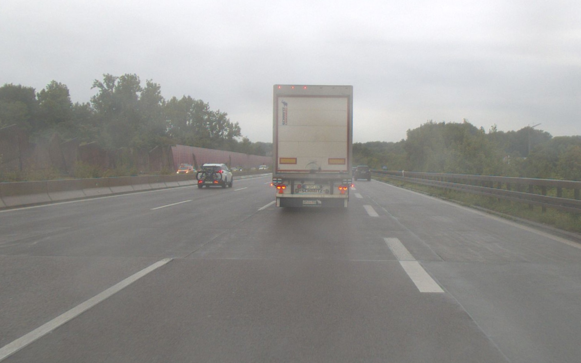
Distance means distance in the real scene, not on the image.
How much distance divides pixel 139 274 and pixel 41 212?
12.9 m

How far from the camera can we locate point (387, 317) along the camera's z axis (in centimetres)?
669

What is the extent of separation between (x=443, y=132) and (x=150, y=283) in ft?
238

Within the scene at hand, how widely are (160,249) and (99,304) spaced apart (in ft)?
15.8

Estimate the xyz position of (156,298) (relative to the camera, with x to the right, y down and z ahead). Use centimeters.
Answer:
(-152, 127, 768)

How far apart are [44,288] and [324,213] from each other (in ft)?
42.1

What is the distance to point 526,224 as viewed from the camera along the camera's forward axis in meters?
17.4

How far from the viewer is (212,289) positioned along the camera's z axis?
8.24 meters

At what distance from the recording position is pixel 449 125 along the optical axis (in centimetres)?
7772

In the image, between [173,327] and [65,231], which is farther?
[65,231]

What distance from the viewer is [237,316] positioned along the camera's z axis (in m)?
6.80

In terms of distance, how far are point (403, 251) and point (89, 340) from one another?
700 cm

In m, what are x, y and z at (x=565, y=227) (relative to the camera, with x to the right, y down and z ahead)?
(6.67, 1.06, 15.73)

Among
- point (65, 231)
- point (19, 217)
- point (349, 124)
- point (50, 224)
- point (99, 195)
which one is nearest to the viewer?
point (65, 231)

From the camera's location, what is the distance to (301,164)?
2055 cm

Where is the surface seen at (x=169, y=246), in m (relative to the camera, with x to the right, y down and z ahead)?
(-2.26, 1.15, 12.57)

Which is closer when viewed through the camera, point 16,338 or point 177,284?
point 16,338

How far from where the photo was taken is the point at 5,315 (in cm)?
691

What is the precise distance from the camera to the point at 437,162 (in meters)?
62.8

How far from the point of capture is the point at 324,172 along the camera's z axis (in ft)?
67.3

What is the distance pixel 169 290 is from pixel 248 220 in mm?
10120

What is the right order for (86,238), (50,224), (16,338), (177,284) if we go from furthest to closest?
(50,224) > (86,238) > (177,284) > (16,338)

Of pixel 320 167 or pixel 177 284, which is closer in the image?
pixel 177 284
